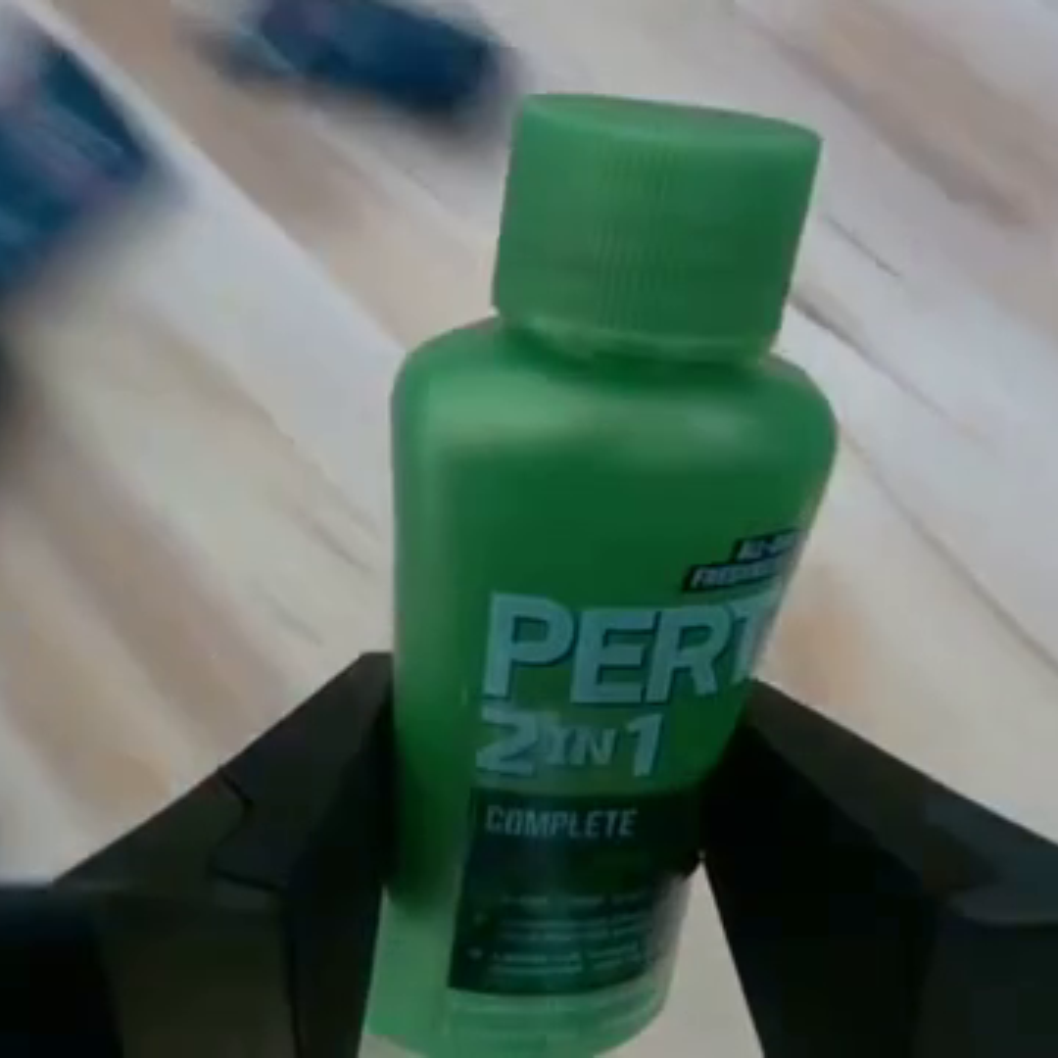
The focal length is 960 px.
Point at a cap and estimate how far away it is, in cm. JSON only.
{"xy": [659, 189], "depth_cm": 6.6}
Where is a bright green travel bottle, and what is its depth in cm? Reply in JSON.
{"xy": [612, 442], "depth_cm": 6.9}
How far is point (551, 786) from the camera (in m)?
0.081
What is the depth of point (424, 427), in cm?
7.4
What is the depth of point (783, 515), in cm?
7.4
